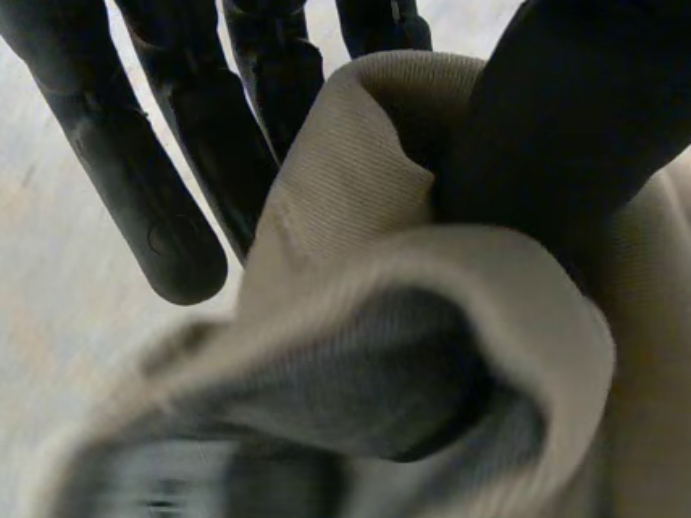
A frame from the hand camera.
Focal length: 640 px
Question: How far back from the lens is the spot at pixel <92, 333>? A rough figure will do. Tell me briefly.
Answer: The spot at pixel <92, 333> lies at roughly 59 centimetres from the camera.

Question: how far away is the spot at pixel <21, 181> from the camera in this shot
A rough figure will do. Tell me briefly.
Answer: The spot at pixel <21, 181> sits 65 centimetres from the camera.

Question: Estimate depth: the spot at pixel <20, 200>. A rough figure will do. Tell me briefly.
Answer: The range from the camera to the spot at pixel <20, 200> is 64 centimetres.

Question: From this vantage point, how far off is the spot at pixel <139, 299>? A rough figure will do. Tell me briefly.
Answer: In this image, the depth of the spot at pixel <139, 299> is roughly 61 centimetres.

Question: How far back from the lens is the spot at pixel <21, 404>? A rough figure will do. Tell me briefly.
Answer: Seen from the camera, the spot at pixel <21, 404> lies at a depth of 59 centimetres.

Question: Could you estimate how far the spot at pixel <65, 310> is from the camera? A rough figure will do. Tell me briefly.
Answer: The spot at pixel <65, 310> appears at a camera distance of 60 centimetres.

